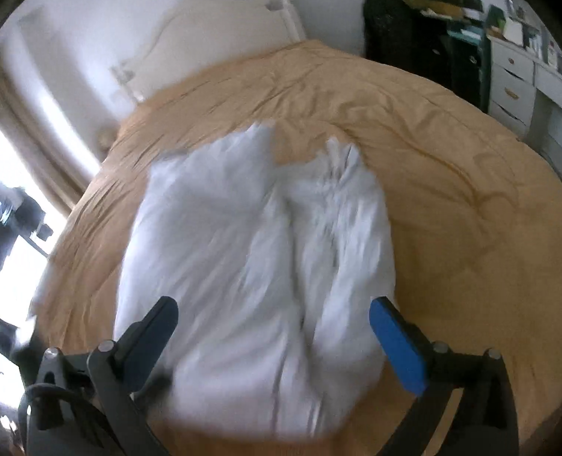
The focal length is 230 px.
What's nearer the camera in this picture, point (202, 112) or point (311, 51)?
Answer: point (202, 112)
What's nearer the camera in this picture, point (276, 61) or point (269, 89)?
Answer: point (269, 89)
What's nearer the camera in this picture, point (281, 47) or point (324, 75)?
Answer: point (324, 75)
Tell me the distance between the camera and point (386, 330).
Answer: 3.5 in
